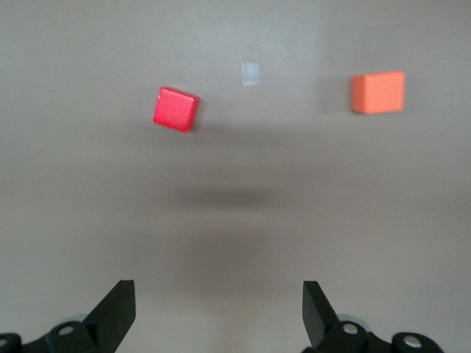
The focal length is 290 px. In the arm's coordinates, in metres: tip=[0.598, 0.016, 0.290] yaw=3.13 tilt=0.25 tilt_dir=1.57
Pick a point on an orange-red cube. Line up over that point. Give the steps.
Orange-red cube: pixel (377, 92)
Where the gripper would land: (230, 155)
Offset right in the image ≈ 0.201 m
Offset up in the image ≈ 0.094 m
Image right, in the arm's axes = (cos(yaw), sin(yaw)) = (cos(3.13), sin(3.13)) = (-1.000, 0.012)
Image up, in the arm's axes = (-sin(yaw), cos(yaw)) = (-0.012, -1.000)
Move = offset right × image right + offset up × image up = 0.201 × (-1.000, 0.012) + 0.094 × (-0.012, -1.000) = (-0.202, -0.092) m
Target = tip + move = (0.598, 0.016) + (-0.202, -0.092) = (0.396, -0.076) m
Distance to move = √((-0.202)² + (-0.092)²) = 0.222 m
Lined up already (within 0.02 m)? 0.222 ≥ 0.02, so no
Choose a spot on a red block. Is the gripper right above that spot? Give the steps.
Red block: pixel (175, 106)
Where the gripper would land: (230, 155)
Offset right in the image ≈ -0.072 m
Offset up in the image ≈ 0.081 m
Image right, in the arm's axes = (cos(yaw), sin(yaw)) = (cos(3.13), sin(3.13)) = (-1.000, 0.012)
Image up, in the arm's axes = (-sin(yaw), cos(yaw)) = (-0.012, -1.000)
Move = offset right × image right + offset up × image up = -0.072 × (-1.000, 0.012) + 0.081 × (-0.012, -1.000) = (0.071, -0.082) m
Target = tip + move = (0.598, 0.016) + (0.071, -0.082) = (0.669, -0.066) m
Distance to move = √(0.071² + (-0.082)²) = 0.108 m
Lined up (within 0.02 m)? 0.108 ≥ 0.02, so no
